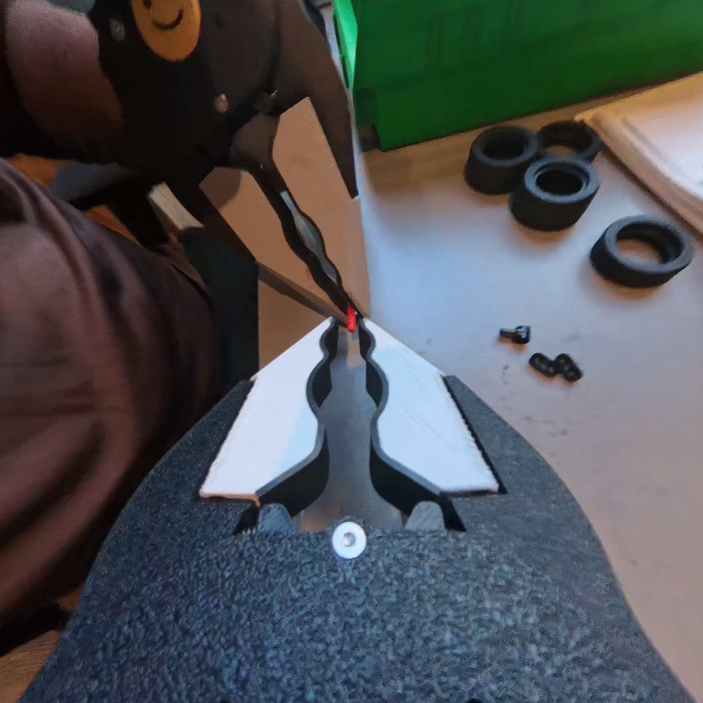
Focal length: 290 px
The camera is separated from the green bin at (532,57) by 0.201 m.
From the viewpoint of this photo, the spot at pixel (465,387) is 0.093 m away.
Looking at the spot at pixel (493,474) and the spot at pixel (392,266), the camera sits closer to the spot at pixel (493,474).
